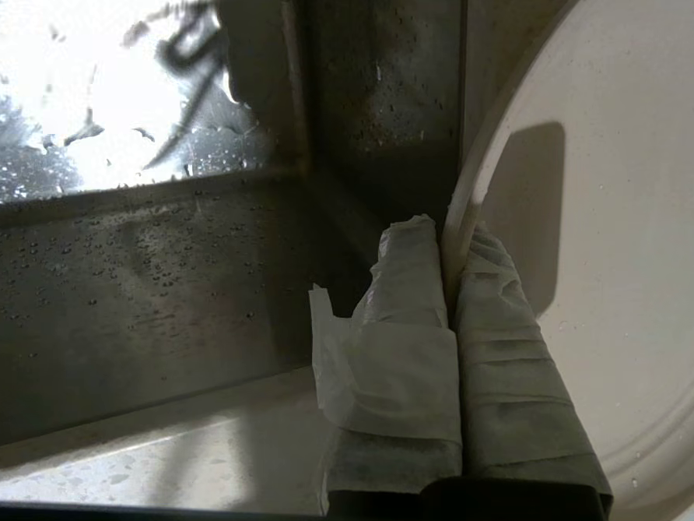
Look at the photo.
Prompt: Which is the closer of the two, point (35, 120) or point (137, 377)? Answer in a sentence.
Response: Point (137, 377) is the nearer one.

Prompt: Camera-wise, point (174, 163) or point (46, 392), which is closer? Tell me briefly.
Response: Point (46, 392), by the look of it.

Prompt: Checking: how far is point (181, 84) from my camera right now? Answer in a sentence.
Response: It's 0.334 metres away.

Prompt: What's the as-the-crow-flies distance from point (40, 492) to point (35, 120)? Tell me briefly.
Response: About 0.238 metres.

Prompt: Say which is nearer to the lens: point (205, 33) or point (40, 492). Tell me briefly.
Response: point (40, 492)

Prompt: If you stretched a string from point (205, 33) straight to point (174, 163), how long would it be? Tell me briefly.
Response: Roughly 0.086 metres.

